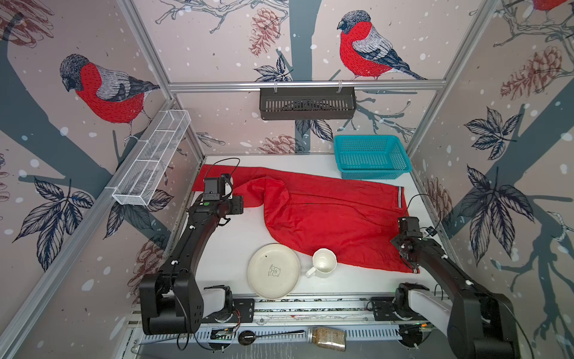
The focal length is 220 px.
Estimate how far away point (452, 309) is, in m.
0.439
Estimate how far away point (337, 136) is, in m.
1.200
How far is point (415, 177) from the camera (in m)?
1.193
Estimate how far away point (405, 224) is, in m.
0.720
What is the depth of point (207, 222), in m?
0.554
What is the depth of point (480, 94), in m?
0.770
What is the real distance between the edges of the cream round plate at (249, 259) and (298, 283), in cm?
20.7
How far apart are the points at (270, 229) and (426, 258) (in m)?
0.558
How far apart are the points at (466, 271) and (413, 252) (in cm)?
44.5
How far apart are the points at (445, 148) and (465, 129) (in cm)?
13.3
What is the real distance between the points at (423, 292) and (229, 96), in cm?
107.1
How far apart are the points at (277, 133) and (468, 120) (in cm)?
84.3
